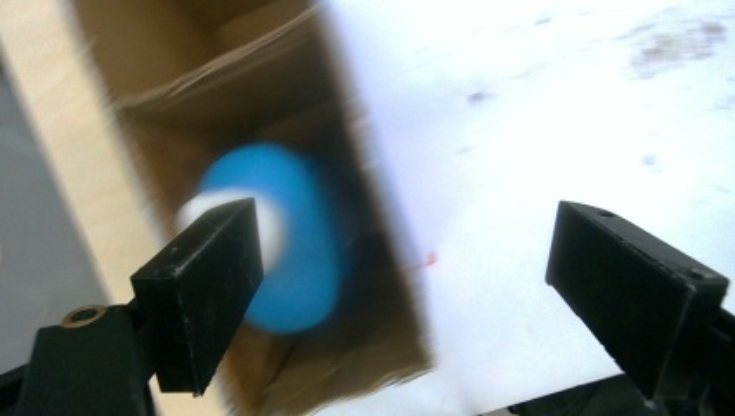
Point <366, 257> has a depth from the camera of 317 mm.
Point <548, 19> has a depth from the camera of 288 mm.
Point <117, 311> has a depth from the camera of 66 mm.
